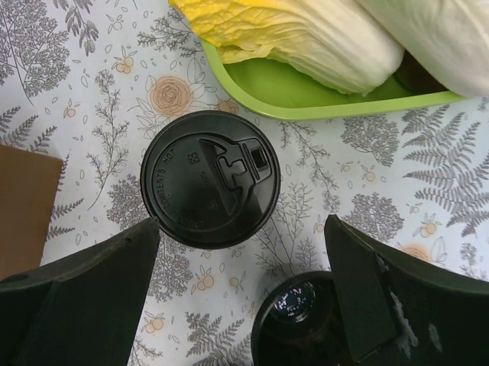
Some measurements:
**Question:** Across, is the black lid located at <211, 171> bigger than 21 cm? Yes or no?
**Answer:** No

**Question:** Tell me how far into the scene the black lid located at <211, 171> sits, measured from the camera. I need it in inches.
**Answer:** 7.3 in

